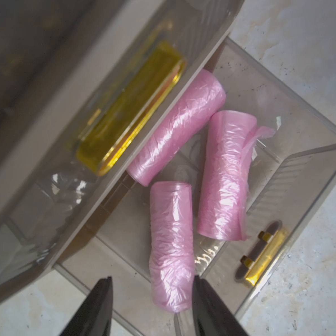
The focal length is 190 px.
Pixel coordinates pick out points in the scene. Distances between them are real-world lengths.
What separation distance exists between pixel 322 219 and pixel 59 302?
0.271 m

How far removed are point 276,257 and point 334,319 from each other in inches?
4.98

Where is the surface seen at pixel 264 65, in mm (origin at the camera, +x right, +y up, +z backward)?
(98, 98, -214)

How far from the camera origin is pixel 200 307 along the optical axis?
0.076 metres

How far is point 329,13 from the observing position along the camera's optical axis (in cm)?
22.7

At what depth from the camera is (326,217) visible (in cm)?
20.0

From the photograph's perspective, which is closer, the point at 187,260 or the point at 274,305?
the point at 187,260

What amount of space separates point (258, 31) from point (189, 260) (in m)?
0.227

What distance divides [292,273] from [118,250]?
6.65 inches

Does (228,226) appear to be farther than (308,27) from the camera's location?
No

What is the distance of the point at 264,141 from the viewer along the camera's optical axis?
0.670 ft

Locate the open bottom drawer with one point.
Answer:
(308,186)

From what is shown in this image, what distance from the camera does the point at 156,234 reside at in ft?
0.470

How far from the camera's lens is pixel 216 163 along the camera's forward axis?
0.154 meters

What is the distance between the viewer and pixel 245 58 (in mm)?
214

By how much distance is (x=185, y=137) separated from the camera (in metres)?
0.161

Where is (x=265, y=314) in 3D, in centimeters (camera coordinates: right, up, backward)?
(9.1, -13.1, -18.4)
